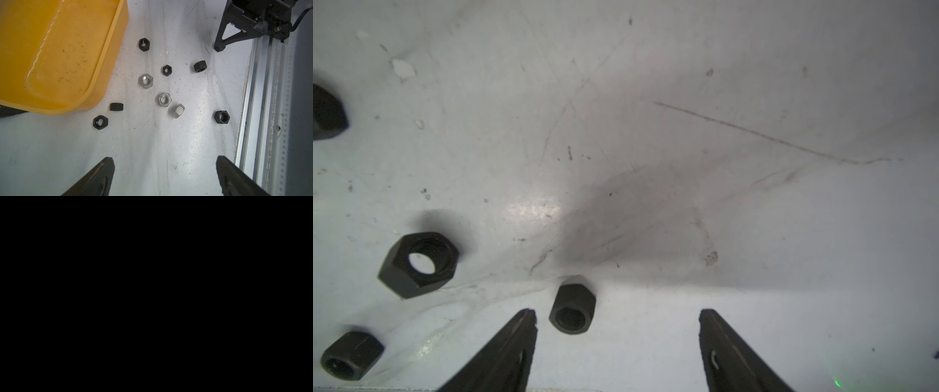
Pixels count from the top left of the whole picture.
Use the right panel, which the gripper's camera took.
what depth is the black nut near column 573, row 306 at
[1] 21.7 cm
[2] 93.6 cm
[3] 45.1 cm
[4] 10.4 cm
Answer: [4]
does the gripper need to shift left to line up with the black nut near column 573, row 306
[1] Yes
[2] No
Answer: [1]
